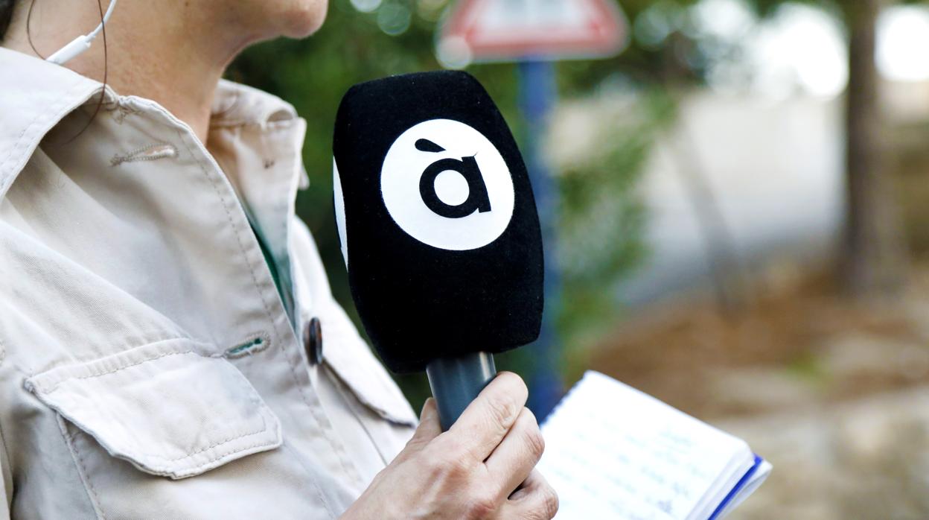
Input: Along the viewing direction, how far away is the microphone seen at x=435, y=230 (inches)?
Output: Maybe 24.1 inches.
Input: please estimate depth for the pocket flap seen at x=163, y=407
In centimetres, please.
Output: It's 63.3 centimetres away.
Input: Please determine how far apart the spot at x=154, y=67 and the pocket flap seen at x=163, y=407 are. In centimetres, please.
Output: Close to 20.4 centimetres.
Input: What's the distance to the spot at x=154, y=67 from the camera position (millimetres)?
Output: Somewhere near 739 millimetres.
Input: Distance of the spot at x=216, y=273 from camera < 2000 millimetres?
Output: Yes
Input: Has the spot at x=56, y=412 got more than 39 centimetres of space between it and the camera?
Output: Yes
